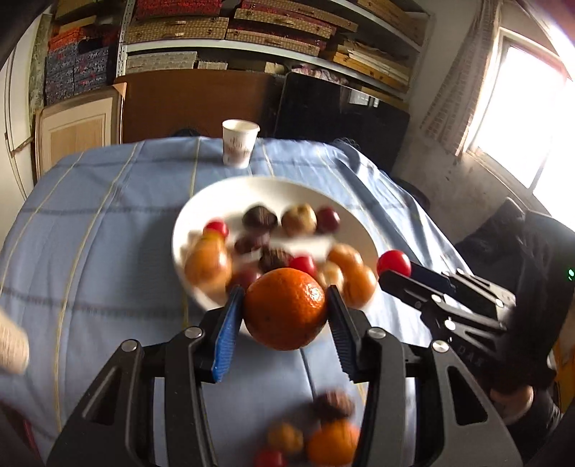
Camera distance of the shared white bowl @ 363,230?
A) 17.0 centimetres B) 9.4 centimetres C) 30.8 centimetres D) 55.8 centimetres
C
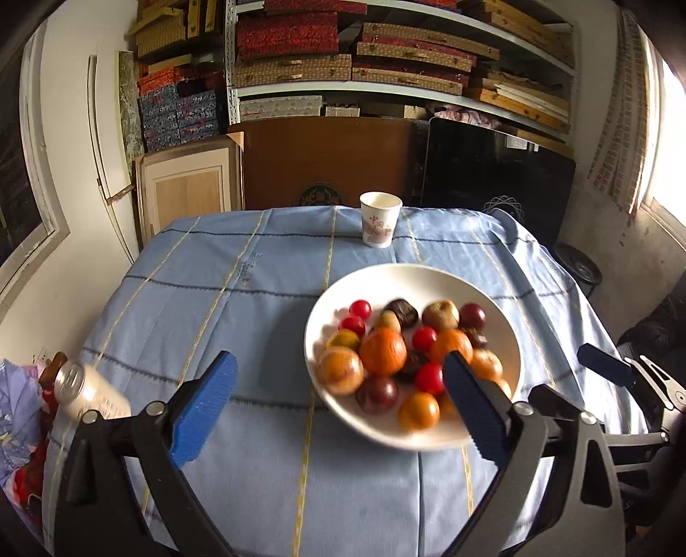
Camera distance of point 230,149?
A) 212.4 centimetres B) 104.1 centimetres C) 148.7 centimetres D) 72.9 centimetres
B
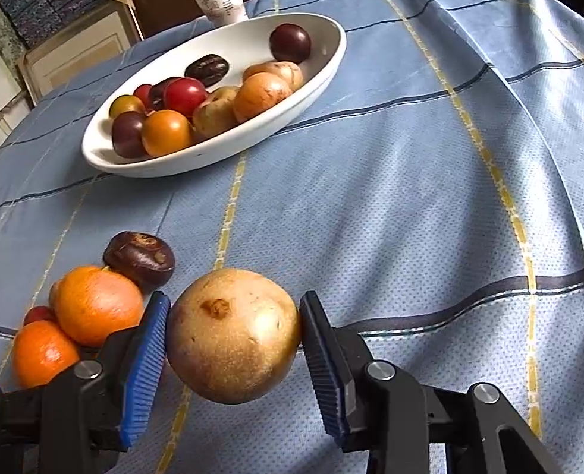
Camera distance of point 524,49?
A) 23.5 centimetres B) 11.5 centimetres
A
